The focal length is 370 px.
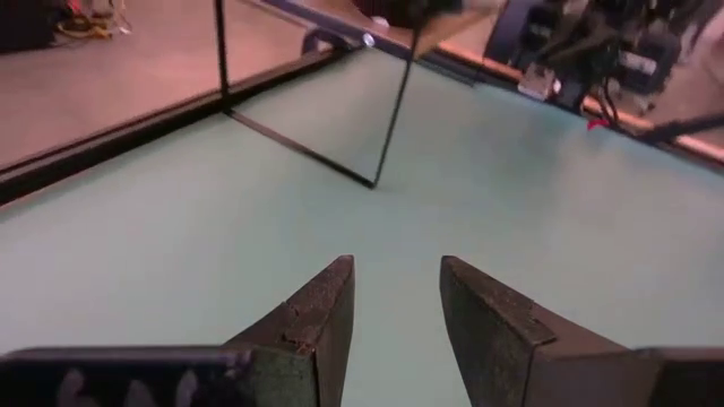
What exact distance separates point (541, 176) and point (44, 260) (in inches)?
19.71

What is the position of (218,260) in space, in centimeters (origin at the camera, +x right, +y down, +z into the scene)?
(-11.0, 4.0, 27.4)

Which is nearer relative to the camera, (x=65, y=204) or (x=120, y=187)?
(x=65, y=204)

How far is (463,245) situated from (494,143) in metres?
0.23

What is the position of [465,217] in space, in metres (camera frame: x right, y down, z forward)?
(0.102, 0.010, 0.373)

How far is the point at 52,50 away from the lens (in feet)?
6.83

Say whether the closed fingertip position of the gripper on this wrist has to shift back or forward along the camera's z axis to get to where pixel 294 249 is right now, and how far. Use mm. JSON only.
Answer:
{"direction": "forward", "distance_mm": 188}

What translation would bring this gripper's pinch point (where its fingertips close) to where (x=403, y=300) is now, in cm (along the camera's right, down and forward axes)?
(1.9, 5.2, 17.1)

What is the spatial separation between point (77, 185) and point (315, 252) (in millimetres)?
205

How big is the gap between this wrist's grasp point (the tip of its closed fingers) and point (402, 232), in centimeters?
22.9

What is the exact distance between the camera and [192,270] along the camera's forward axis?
0.26 metres

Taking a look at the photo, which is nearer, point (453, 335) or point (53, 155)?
point (453, 335)

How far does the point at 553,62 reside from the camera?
1.363 ft

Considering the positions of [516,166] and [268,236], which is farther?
[516,166]

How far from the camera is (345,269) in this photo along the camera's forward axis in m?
0.09

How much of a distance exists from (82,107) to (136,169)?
188.8cm

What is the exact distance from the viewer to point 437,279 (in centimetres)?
30.4

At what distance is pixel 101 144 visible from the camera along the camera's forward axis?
0.33m

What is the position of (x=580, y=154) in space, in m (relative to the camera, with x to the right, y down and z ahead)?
(0.318, -0.079, 0.537)

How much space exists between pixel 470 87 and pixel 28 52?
2.55 m

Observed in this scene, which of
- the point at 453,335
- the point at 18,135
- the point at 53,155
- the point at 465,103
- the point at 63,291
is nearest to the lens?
the point at 453,335

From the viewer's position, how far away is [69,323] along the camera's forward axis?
21.9 cm

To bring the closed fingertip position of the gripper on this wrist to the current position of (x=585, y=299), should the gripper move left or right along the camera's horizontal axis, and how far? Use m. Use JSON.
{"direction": "right", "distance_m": 0.185}

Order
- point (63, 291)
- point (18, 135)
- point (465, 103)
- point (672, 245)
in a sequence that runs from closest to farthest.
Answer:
point (63, 291)
point (672, 245)
point (465, 103)
point (18, 135)

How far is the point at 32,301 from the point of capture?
0.22 meters

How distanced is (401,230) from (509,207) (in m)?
0.14

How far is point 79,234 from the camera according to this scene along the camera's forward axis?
267mm
